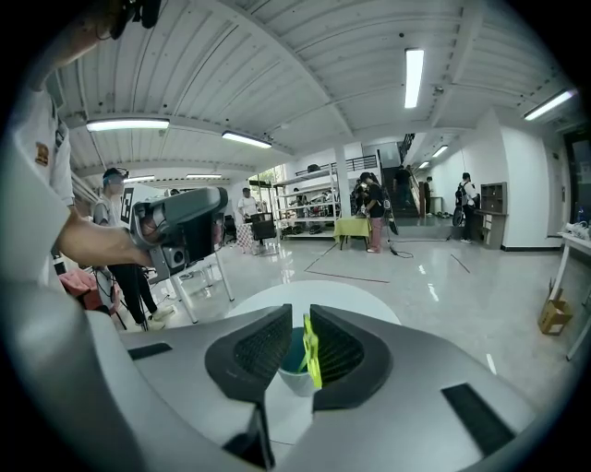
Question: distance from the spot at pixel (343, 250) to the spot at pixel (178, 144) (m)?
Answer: 4.94

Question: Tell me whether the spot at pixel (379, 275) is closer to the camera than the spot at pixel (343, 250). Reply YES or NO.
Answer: YES.

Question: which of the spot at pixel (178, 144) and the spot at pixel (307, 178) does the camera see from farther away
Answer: spot at pixel (307, 178)

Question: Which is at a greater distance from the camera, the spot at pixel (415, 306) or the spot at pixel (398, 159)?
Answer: spot at pixel (398, 159)

